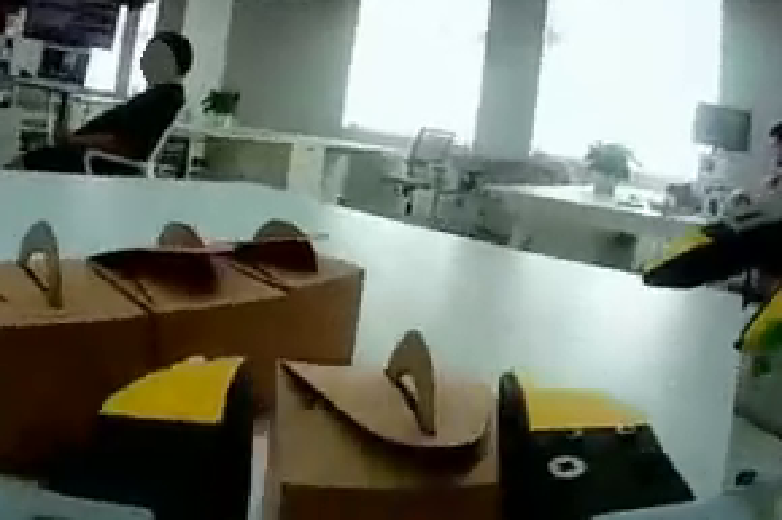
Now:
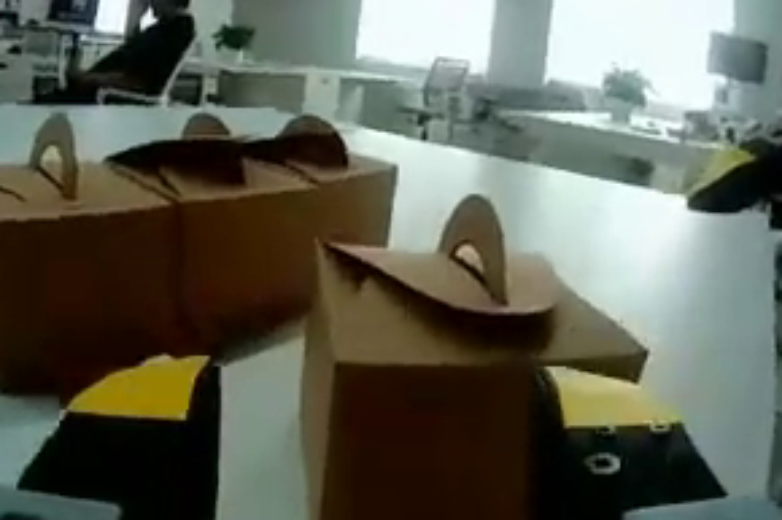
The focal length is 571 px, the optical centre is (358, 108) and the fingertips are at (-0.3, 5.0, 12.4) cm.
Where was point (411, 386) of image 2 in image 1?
[347, 505]
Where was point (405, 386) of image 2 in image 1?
[343, 505]
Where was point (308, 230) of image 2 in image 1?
[275, 339]
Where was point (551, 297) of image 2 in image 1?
[477, 428]
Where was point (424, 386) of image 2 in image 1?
[359, 505]
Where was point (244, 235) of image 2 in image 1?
[215, 343]
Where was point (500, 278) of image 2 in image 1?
[429, 412]
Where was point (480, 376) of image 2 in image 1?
[410, 498]
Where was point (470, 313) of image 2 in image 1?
[399, 445]
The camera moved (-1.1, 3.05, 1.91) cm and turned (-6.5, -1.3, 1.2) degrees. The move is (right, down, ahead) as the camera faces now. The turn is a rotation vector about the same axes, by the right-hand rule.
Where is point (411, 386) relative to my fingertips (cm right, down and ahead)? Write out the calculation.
Match in image 1: (347, 505)
Lens distortion: too large to triangulate
Estimated depth ≈ 13.6 cm
Right of the camera ≈ 1.4 cm
Down from the camera ≈ 7.3 cm
From the fingertips = (right, down, depth) − fingertips = (1.4, 7.3, 13.6) − (-0.3, 5.0, 12.4) = (1.7, 2.3, 1.2) cm
Between the fingers? no
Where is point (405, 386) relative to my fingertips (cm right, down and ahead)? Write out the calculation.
Match in image 1: (343, 505)
Lens distortion: too large to triangulate
Estimated depth ≈ 13.6 cm
Right of the camera ≈ 1.2 cm
Down from the camera ≈ 7.2 cm
From the fingertips = (right, down, depth) − fingertips = (1.2, 7.2, 13.6) − (-0.3, 5.0, 12.4) = (1.5, 2.2, 1.2) cm
Between the fingers? no
